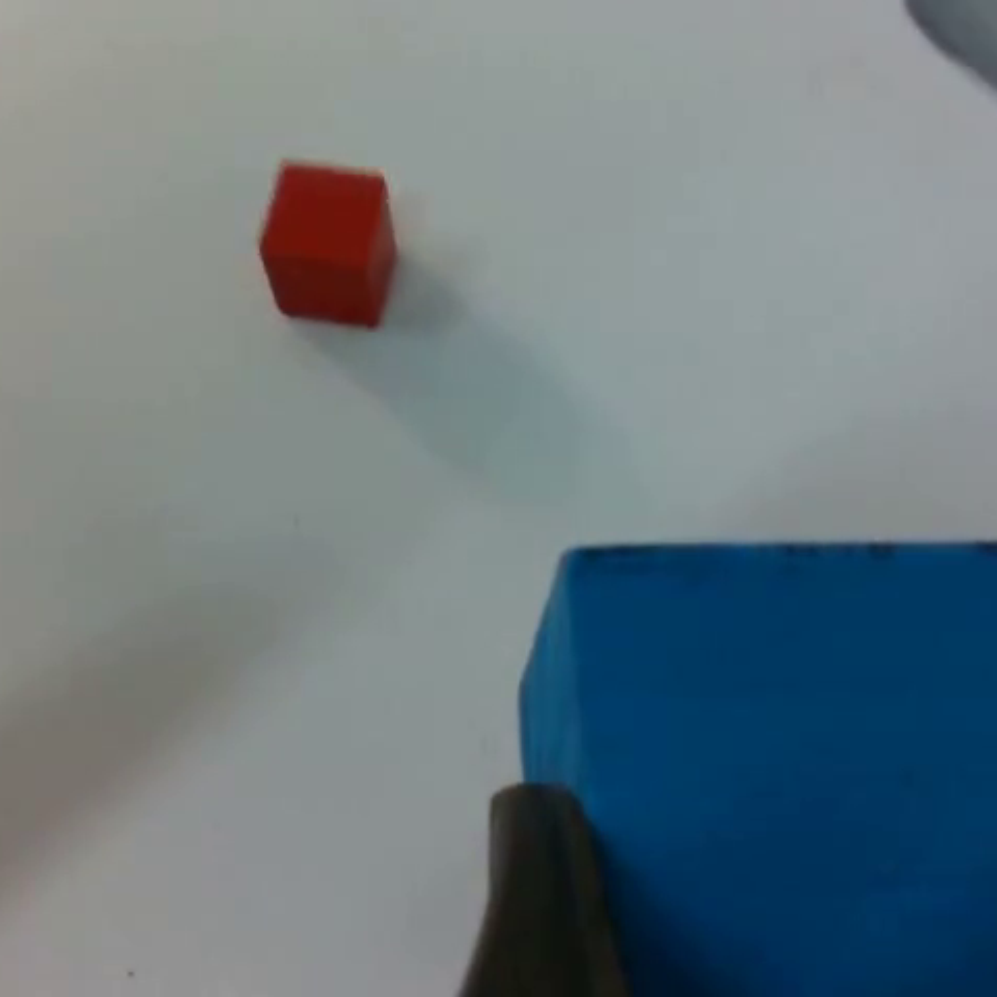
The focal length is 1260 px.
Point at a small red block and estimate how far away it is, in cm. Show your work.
Pixel: (327, 244)
Edges: (318, 319), (340, 167)
Apparent size = sqrt((340 - 318)^2 + (319 - 167)^2) = 154 px
Physical size: about 4.0 cm
Depth = focal length * physical size / apparent size = 1260 * 4.0 / 154 = 32.7 cm
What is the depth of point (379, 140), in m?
0.367
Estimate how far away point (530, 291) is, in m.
0.342
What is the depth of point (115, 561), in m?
0.322
